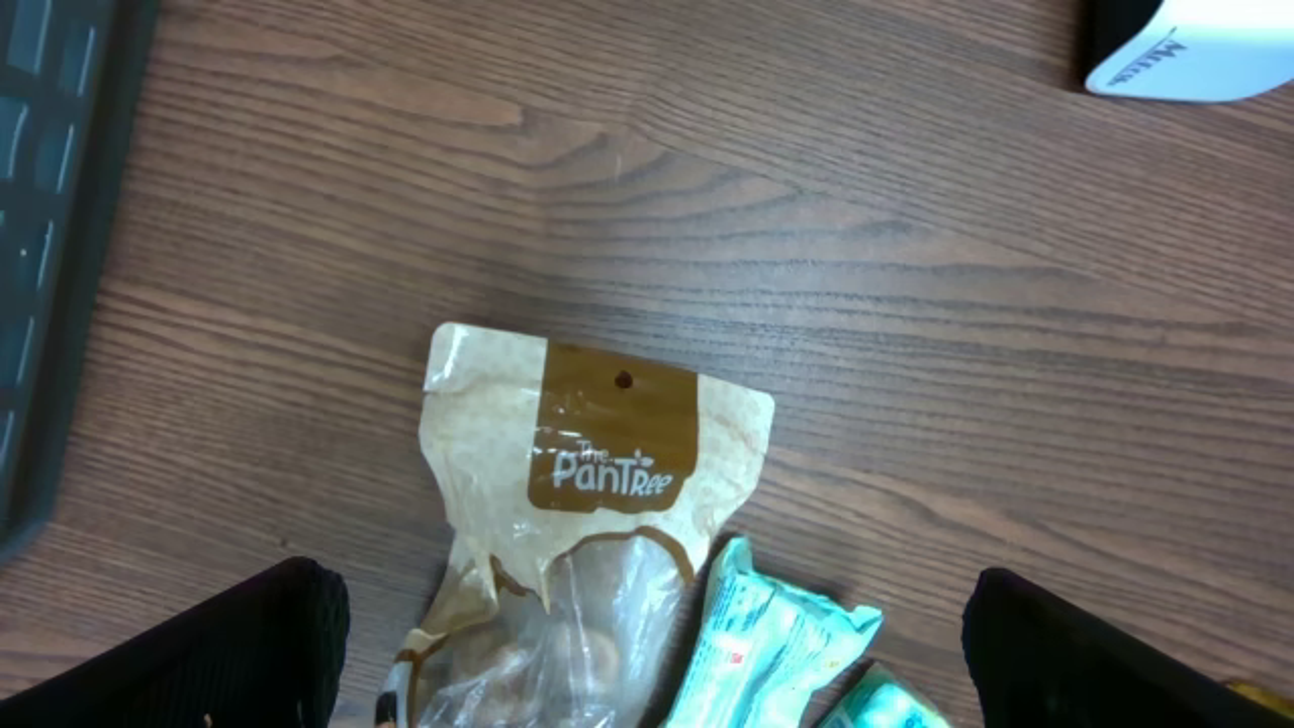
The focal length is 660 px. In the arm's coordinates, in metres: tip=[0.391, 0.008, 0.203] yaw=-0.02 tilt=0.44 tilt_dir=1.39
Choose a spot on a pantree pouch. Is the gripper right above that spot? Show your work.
Pantree pouch: at (595, 447)
Spot straight below the gripper: (615, 445)
Offset right in the picture ≈ -0.008 m
Offset up in the picture ≈ 0.000 m
Picture right, in the arm's axes = (cos(yaw), sin(yaw)) = (cos(-0.02), sin(-0.02)) = (1.000, -0.020)
Picture up, in the arm's axes = (-sin(yaw), cos(yaw)) = (0.020, 1.000)
Move = offset right × picture right + offset up × picture up = -0.008 × (1.000, -0.020) + 0.000 × (0.020, 1.000) = (-0.008, 0.000) m
New position = tip + move = (0.391, 0.008) + (-0.008, 0.000) = (0.383, 0.008) m
Distance to move = √((-0.008)² + 0.000²) = 0.008 m
Lined up (within 0.02 m)? 0.008 < 0.02, so yes
